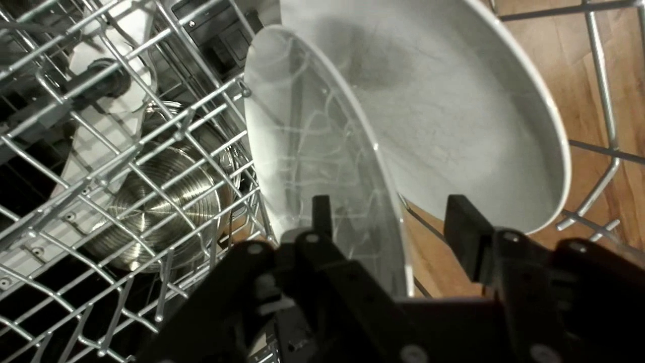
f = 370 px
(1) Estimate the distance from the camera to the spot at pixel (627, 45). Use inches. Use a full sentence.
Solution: Seen from the camera, the spot at pixel (627, 45) lies at a depth of 41.1 inches.
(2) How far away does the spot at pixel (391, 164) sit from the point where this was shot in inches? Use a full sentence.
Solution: In camera coordinates, the spot at pixel (391, 164) has a depth of 11.2 inches.
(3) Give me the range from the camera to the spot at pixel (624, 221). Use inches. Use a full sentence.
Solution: In camera coordinates, the spot at pixel (624, 221) has a depth of 50.1 inches.
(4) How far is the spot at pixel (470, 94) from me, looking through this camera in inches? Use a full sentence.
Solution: Along the camera's viewing axis, the spot at pixel (470, 94) is 6.7 inches out.
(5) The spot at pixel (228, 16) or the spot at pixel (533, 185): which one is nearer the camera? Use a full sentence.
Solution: Between the spot at pixel (228, 16) and the spot at pixel (533, 185), the one that comes first in depth is the spot at pixel (533, 185).
